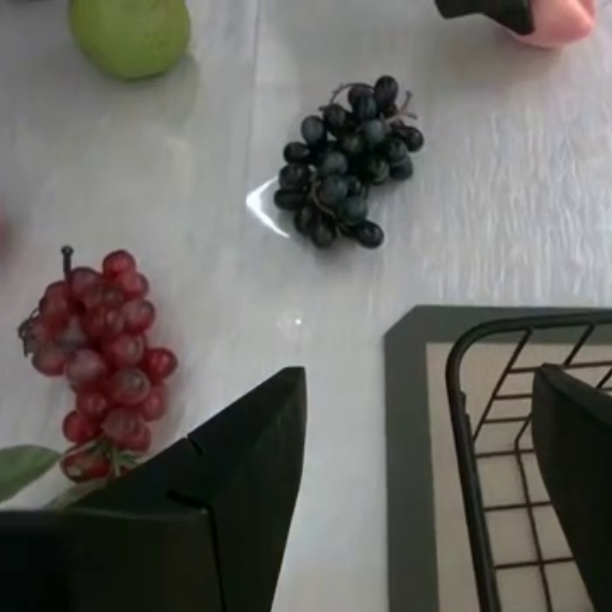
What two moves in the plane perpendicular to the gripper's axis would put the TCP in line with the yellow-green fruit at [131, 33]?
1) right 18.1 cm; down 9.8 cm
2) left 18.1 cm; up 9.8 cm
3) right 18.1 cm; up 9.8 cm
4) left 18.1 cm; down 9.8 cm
2
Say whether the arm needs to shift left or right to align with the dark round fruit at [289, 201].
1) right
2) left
2
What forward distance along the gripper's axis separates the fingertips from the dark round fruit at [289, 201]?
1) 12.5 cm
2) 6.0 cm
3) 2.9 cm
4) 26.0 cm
4
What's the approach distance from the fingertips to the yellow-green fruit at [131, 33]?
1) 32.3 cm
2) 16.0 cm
1
